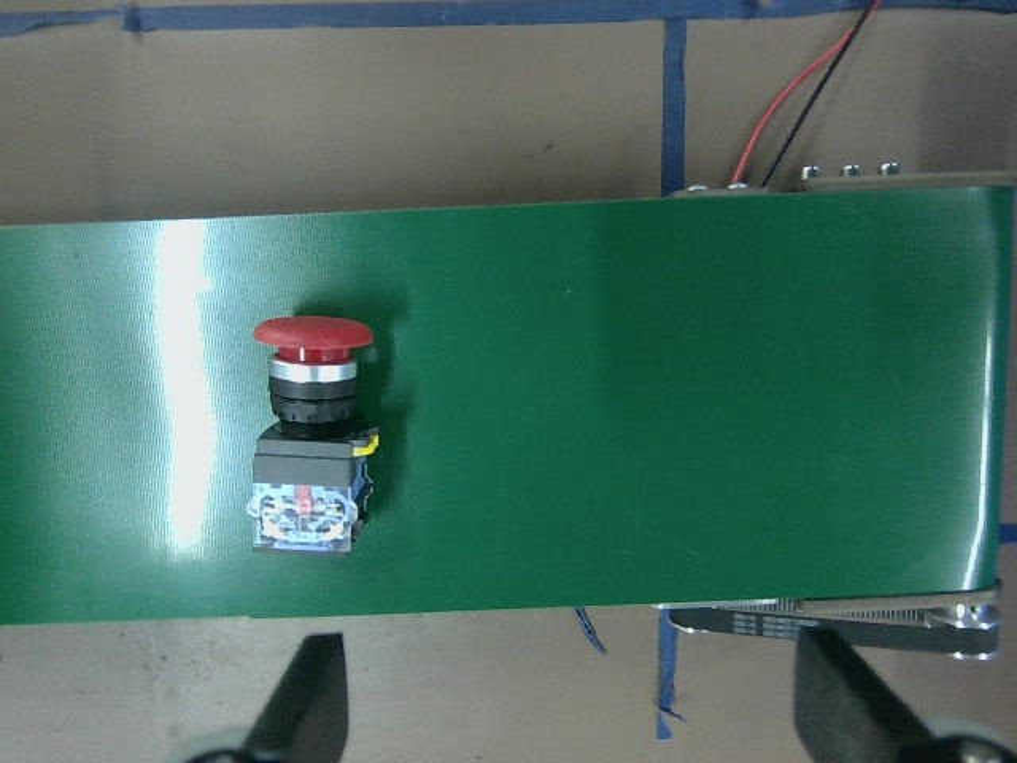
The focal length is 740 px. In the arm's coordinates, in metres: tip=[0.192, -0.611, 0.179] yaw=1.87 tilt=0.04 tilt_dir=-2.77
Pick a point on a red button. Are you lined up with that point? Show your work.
Red button: at (305, 337)
Going straight down, the gripper lands at: (545, 513)
Offset right in the picture ≈ -0.079 m
Offset up in the picture ≈ 0.068 m
Picture right, in the arm's axes = (cos(yaw), sin(yaw)) = (cos(1.87), sin(1.87)) = (-0.295, 0.956)
Picture up, in the arm's axes = (-sin(yaw), cos(yaw)) = (-0.956, -0.295)
Move = offset right · picture right + offset up · picture up = -0.079 · (-0.295, 0.956) + 0.068 · (-0.956, -0.295) = (-0.042, -0.096) m
Goal = tip + move = (0.192, -0.611) + (-0.042, -0.096) = (0.150, -0.707) m
Distance to move = √((-0.042)² + (-0.096)²) = 0.105 m
Lined up (within 0.02 m)? 0.105 ≥ 0.02, so no
